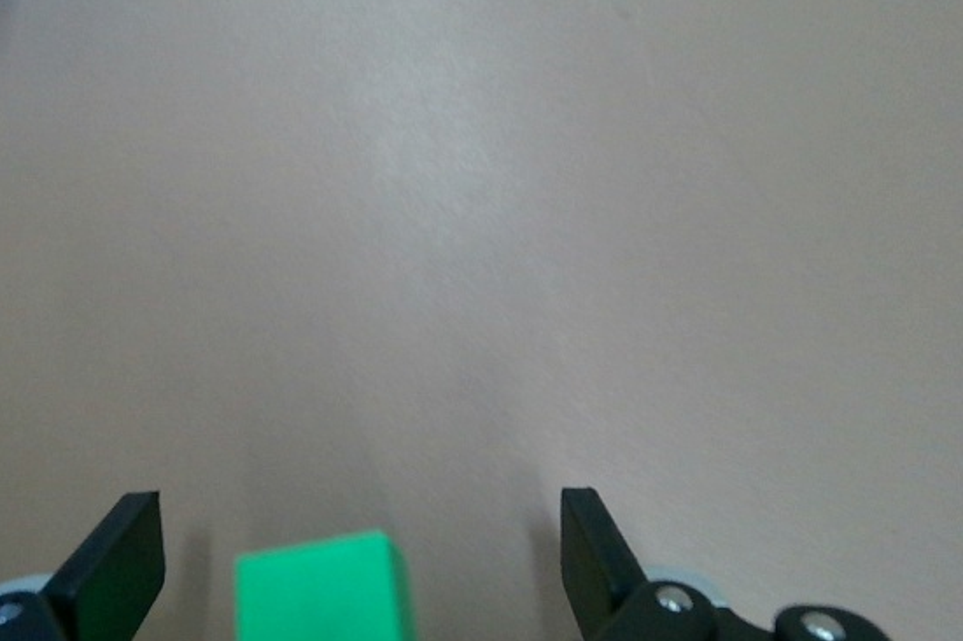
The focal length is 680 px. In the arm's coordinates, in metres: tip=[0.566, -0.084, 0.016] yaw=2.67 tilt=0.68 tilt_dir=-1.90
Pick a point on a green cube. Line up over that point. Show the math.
Green cube: at (323, 606)
Spot straight below the gripper: (377, 520)
Error right in the picture ≈ -0.006 m
Error up in the picture ≈ -0.024 m
Picture right, in the arm's axes = (cos(yaw), sin(yaw)) = (cos(2.67), sin(2.67)) = (-0.891, 0.454)
Picture up, in the arm's axes = (-sin(yaw), cos(yaw)) = (-0.454, -0.891)
Move = error right · picture right + error up · picture up = -0.006 · (-0.891, 0.454) + (-0.024) · (-0.454, -0.891) = (0.016, 0.019) m
Goal = tip + move = (0.566, -0.084) + (0.016, 0.019) = (0.582, -0.065) m
Length of the move = √(0.016² + 0.019²) = 0.025 m
Lined up already (within 0.02 m)? 0.025 ≥ 0.02, so no
